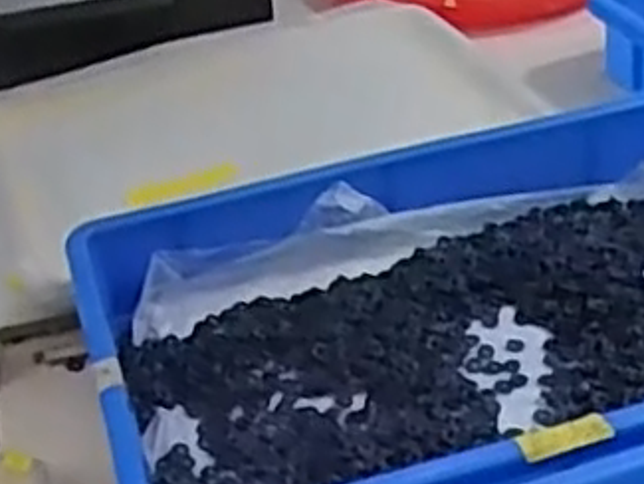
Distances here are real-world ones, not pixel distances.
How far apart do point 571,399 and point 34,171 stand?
0.44m

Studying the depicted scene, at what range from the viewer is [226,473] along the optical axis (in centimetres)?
57.2

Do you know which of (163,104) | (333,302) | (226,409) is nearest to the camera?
(226,409)

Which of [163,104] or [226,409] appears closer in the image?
[226,409]

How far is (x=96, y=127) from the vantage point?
88.5 centimetres

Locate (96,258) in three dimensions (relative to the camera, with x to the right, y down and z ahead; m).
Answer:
(-0.119, 0.009, 0.643)

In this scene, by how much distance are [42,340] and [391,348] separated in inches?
8.04

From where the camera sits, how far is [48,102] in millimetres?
876

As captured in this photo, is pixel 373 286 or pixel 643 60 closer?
pixel 373 286

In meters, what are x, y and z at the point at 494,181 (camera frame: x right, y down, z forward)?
(0.098, -0.034, 0.708)

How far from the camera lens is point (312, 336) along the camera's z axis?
64.3cm

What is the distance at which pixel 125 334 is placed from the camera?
66.2 centimetres

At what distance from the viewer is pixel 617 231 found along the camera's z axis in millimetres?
696

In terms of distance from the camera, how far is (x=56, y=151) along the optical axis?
0.87 meters

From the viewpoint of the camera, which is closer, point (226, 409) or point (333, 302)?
point (226, 409)

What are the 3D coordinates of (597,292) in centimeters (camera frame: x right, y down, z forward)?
(14.2, 2.6, 64.2)

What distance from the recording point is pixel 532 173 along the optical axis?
716 millimetres

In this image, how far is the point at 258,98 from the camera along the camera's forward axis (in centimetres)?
93.0

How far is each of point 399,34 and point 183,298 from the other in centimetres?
33.8

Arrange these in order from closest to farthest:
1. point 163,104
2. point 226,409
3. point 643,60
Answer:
point 226,409 < point 643,60 < point 163,104

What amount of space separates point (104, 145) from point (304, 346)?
0.32 meters

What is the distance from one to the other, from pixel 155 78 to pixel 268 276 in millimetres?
274

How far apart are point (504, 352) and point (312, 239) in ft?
0.41
